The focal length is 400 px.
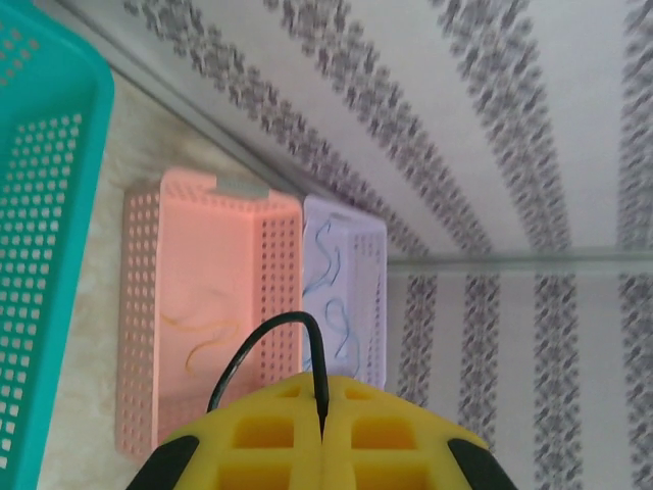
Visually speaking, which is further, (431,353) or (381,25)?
(431,353)

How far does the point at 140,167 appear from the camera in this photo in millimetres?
438

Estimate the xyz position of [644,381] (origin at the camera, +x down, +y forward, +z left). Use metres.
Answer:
(0.216, 0.645, -0.527)

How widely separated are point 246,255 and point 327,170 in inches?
7.44

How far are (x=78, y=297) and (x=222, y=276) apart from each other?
0.583 ft

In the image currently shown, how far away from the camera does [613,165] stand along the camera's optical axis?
0.501 m

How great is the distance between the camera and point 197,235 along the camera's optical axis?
1.618ft

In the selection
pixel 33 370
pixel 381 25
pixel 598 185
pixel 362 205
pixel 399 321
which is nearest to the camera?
pixel 33 370

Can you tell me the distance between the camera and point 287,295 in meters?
0.534

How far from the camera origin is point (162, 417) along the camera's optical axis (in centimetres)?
44.3

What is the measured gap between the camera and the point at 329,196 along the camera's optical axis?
2.362ft

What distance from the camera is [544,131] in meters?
0.465

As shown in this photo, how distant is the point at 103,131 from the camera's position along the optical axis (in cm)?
30.3

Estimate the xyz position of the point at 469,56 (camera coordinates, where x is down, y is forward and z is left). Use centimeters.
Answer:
(-18.5, 38.5, -14.5)

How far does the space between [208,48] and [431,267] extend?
26.10 inches

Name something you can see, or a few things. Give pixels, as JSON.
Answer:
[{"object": "black cable", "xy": [316, 357]}]

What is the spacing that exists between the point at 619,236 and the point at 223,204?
65.1cm

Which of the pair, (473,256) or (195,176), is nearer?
(195,176)
